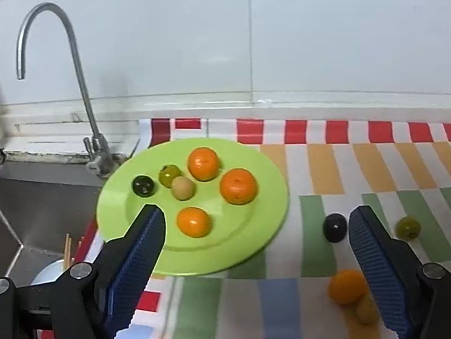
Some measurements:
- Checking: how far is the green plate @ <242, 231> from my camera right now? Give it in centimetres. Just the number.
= 30.2
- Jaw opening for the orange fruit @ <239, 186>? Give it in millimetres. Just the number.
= 41
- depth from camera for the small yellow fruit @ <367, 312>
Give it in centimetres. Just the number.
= 21.0
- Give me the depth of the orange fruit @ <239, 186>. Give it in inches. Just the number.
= 12.9
